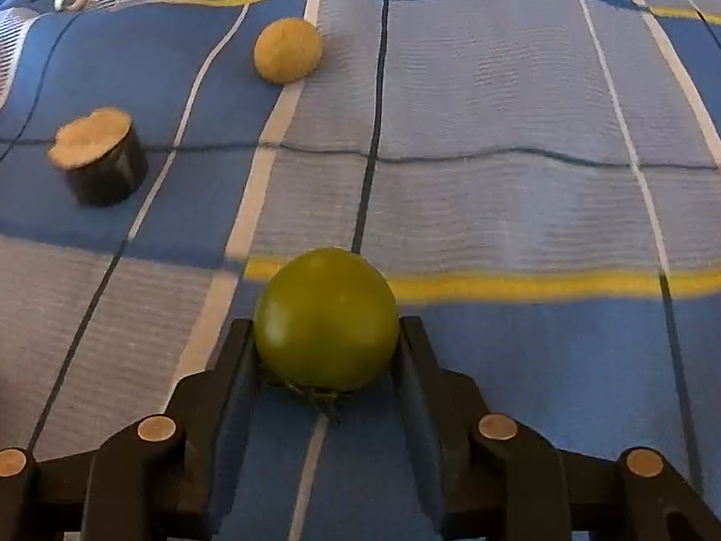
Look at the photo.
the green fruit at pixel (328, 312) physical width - 31 millimetres
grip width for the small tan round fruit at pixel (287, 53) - 29 millimetres
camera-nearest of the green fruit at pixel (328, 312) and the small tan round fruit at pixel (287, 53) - the green fruit
